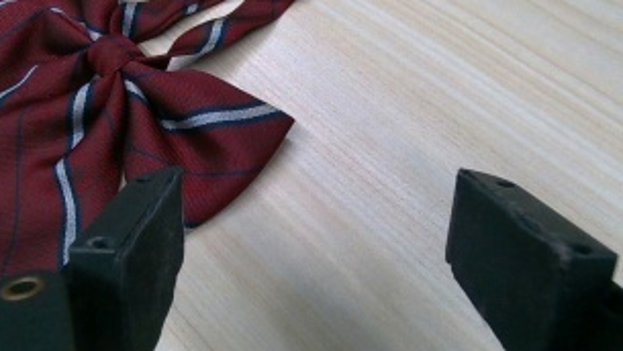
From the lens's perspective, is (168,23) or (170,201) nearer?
(170,201)

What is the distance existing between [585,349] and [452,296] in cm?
6.2

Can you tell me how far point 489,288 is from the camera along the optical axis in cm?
8.8

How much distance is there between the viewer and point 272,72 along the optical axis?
0.16m

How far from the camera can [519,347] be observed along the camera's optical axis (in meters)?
0.08

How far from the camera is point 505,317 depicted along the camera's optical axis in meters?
0.08

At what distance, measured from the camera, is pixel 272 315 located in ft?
0.43

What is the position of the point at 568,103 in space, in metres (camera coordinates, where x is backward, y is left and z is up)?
(-0.161, -0.089, 0.025)

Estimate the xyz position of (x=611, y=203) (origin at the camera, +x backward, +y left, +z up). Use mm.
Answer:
(-149, -94, -9)

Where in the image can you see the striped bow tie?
(64, 111)

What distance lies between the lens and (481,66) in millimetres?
165

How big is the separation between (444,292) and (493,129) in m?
0.06

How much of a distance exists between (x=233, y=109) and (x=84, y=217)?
0.194 ft

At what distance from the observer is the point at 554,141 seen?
155mm

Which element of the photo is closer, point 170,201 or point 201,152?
point 170,201

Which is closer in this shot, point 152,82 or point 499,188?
point 499,188

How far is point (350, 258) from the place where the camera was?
0.14 metres

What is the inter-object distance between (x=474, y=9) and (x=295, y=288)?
12.6 cm
